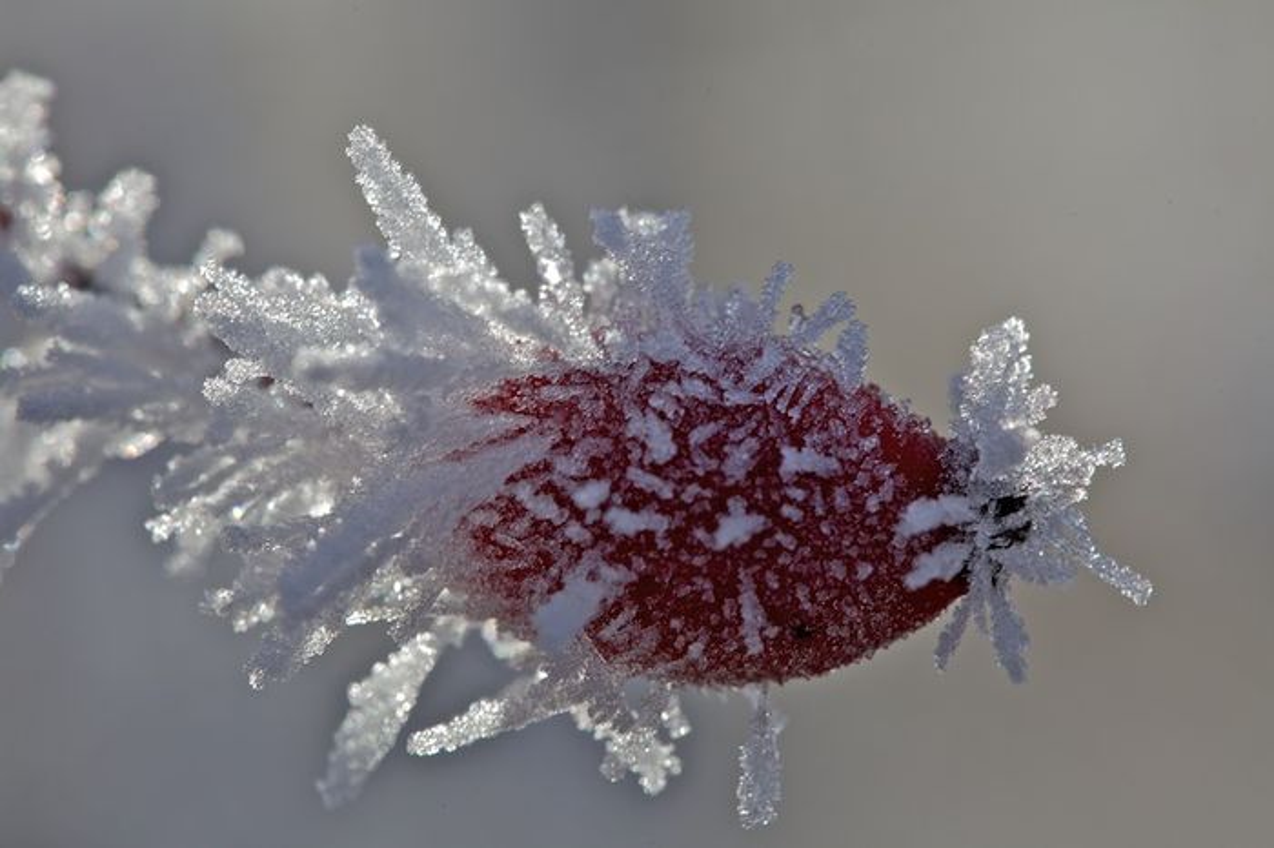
What's the grasp width for the frozen red fruit? No need to be exact.
1 centimetre
